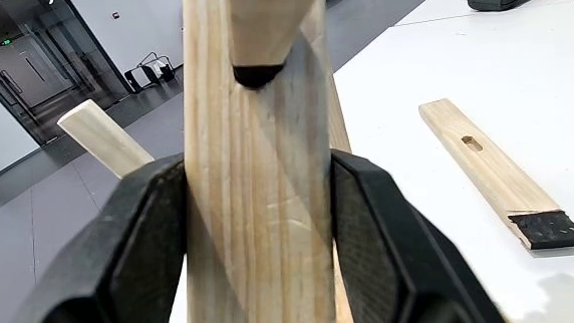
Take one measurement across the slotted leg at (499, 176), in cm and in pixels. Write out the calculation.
Actual size ≈ 4.7 cm
Endpoints: (480, 193), (515, 163)
Apparent size = √((515 - 480)² + (193 - 163)²) = 46 px
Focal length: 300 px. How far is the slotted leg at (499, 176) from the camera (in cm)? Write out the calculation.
Distance from the camera = focal length × actual size / apparent size = 300 × 4.7 / 46 = 30.7 cm
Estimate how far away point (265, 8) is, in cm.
6.0
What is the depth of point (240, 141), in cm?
8.3
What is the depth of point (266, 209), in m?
0.083
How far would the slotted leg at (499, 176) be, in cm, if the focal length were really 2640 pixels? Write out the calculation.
Distance from the camera = focal length × actual size / apparent size = 2640 × 4.7 / 46 = 269.7 cm
